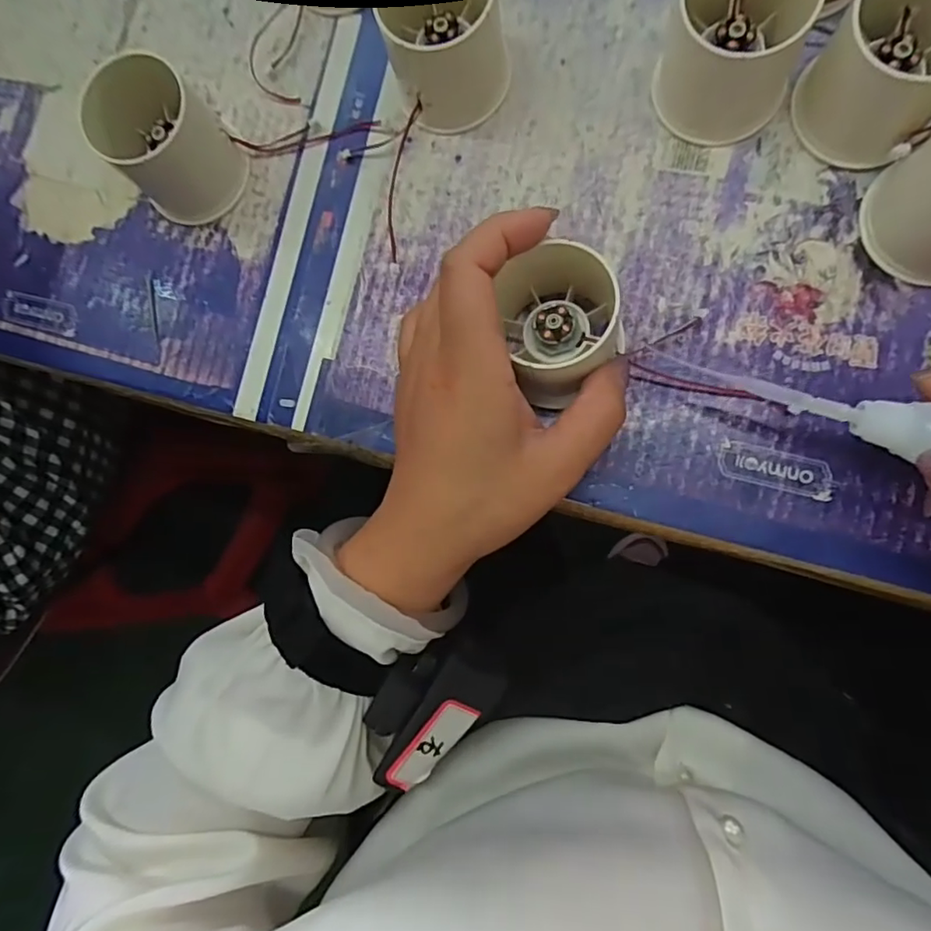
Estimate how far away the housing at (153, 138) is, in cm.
26.9
